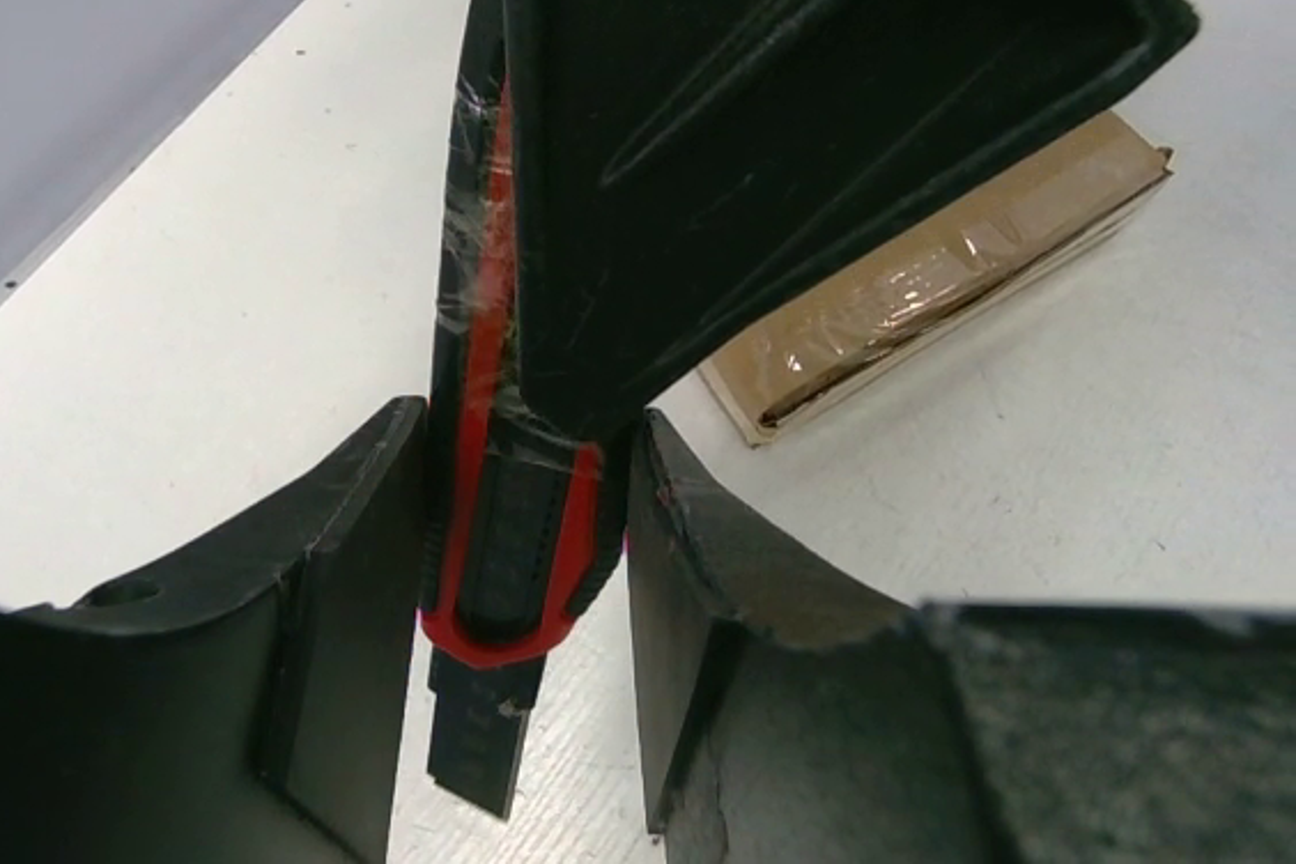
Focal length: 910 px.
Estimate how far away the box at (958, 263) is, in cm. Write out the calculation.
Actual size ≈ 18.6 cm
Edges: (725, 407), (1152, 145)
Apparent size = √((1152 - 725)² + (407 - 145)²) = 501 px
Depth = focal length · actual size / apparent size = 910 · 18.6 / 501 = 33.8 cm
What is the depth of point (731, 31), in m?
0.086
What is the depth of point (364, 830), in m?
0.099
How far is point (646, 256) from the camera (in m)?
0.100
